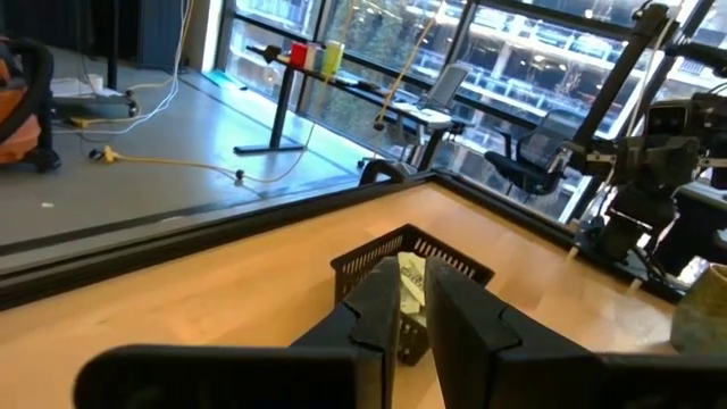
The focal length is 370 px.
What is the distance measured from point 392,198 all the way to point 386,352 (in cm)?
58.3

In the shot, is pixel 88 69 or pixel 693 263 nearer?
pixel 693 263

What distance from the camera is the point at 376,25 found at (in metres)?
3.273

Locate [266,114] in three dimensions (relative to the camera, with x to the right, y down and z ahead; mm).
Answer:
(-1000, -941, 3659)

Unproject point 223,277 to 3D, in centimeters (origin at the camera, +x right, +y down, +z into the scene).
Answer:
(-13.0, 6.2, 33.2)

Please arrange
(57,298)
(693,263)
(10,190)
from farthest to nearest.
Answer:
(10,190)
(693,263)
(57,298)

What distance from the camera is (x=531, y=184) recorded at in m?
2.647

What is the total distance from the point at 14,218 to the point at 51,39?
239.3 cm

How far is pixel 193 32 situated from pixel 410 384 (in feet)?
14.941

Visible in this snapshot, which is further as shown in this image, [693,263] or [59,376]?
[693,263]

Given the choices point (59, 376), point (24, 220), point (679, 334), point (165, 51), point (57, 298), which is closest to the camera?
point (59, 376)

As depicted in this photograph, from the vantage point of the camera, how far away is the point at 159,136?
255.3 centimetres

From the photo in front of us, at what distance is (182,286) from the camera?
1.005 ft

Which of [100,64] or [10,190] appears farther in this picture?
[100,64]

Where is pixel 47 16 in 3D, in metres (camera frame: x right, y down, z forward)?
(-2.550, -1.534, 2.911)

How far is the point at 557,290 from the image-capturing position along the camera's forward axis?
524 mm

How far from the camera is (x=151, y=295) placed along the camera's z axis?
0.287 m

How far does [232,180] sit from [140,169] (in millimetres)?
508

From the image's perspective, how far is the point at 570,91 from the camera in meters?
2.807

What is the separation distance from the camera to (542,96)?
9.477ft

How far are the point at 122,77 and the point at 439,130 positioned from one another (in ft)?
9.652

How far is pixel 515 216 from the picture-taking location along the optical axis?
73.5 centimetres

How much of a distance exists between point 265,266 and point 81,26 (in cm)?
385.1
